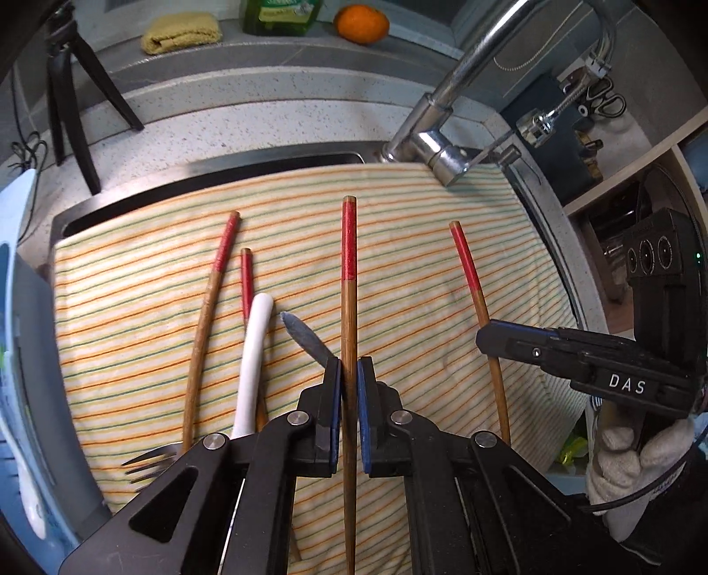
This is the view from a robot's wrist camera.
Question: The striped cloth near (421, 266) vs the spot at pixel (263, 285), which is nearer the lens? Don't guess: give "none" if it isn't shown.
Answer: spot at pixel (263, 285)

